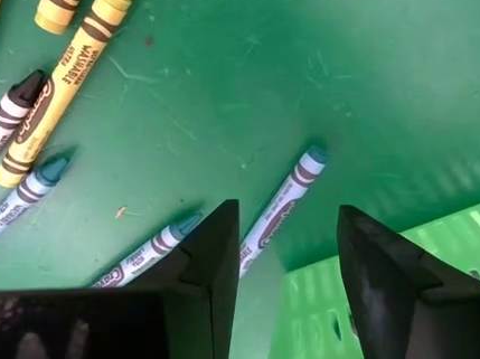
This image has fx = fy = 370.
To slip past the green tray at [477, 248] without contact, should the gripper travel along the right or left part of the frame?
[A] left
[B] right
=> A
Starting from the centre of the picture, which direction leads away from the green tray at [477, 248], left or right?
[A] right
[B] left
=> B
